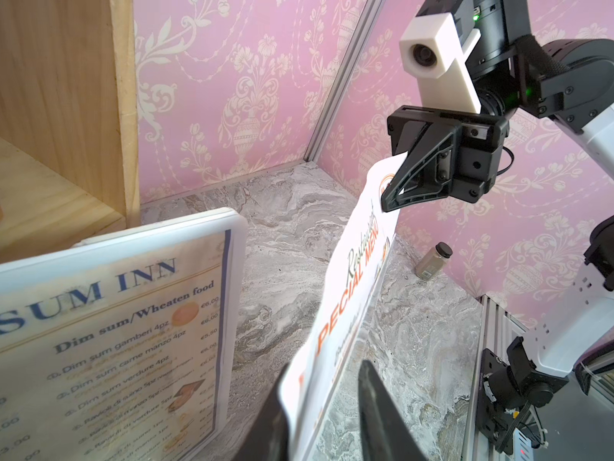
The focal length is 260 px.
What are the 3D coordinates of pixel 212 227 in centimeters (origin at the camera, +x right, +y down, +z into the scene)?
(-6.0, -0.2, 17.0)

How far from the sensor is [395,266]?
2.297 feet

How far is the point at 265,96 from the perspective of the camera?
2.065 ft

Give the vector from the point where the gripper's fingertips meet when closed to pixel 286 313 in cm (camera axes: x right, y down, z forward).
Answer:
(-4.5, 9.7, 39.7)

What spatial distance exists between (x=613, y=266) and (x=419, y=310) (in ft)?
1.199

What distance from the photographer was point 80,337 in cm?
14.7

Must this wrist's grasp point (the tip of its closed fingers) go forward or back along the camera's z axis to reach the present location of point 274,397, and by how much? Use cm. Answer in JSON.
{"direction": "back", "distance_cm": 1.9}

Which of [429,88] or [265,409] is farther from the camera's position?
[429,88]

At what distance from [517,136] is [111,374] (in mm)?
834

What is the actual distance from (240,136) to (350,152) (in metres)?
0.397

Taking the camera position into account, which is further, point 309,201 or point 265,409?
point 309,201

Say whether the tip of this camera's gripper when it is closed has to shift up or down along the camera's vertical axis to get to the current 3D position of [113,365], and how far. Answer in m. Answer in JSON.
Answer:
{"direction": "down", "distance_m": 0.029}

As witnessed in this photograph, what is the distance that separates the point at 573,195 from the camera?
56.8 centimetres

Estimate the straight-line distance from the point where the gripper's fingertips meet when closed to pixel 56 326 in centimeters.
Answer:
13.5

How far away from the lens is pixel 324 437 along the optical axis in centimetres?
37.6

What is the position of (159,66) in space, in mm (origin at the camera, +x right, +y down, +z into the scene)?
(-231, -242, 423)

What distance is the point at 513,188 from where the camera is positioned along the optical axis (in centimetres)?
63.7

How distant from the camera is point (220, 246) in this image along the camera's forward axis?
0.183 metres

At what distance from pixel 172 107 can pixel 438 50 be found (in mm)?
464

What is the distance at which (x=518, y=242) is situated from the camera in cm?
67.2

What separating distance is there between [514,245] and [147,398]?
855mm

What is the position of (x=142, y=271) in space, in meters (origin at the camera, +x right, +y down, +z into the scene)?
(-0.091, 0.021, 0.153)

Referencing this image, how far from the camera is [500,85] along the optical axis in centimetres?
24.5

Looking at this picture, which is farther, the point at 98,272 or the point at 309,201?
the point at 309,201

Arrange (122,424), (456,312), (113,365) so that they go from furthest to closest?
(456,312) > (122,424) > (113,365)

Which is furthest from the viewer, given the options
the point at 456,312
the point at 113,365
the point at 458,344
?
the point at 456,312

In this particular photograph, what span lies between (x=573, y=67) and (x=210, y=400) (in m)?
0.457
